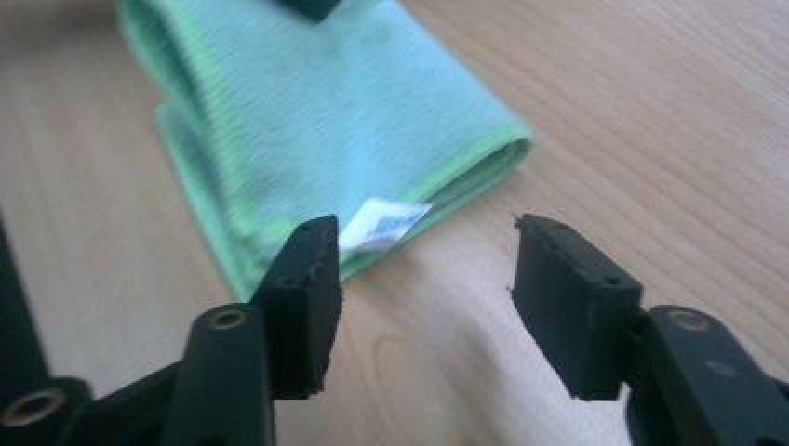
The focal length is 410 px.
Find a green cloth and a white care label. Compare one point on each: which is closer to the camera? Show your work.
Green cloth: at (324, 116), depth ~ 16.1 cm
White care label: at (384, 218), depth ~ 12.0 cm
Depths: 12.0 < 16.1
Closer to the camera: white care label
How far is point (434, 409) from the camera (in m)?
0.130
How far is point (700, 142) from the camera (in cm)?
17.0
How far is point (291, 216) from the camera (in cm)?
13.7
